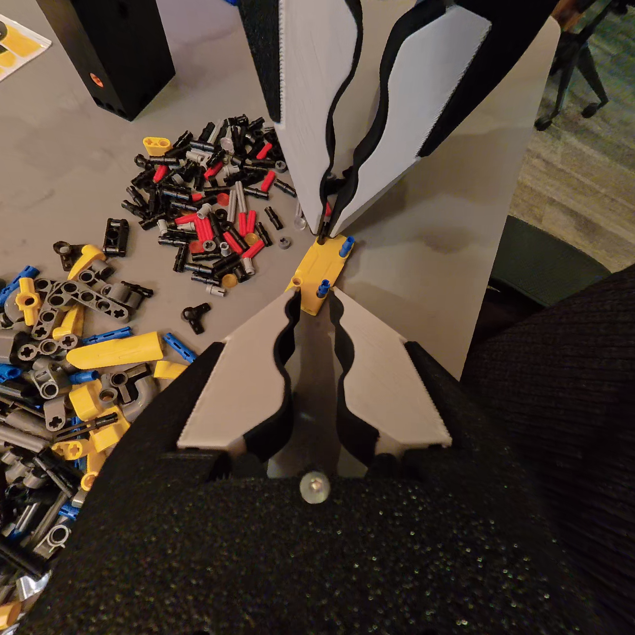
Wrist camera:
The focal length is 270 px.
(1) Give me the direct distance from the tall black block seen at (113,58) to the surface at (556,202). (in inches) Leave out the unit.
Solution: 69
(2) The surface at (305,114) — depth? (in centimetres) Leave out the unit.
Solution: 10
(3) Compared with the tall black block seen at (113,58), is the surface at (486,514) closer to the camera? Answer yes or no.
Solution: yes
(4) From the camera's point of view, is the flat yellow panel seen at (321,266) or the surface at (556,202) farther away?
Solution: surface at (556,202)
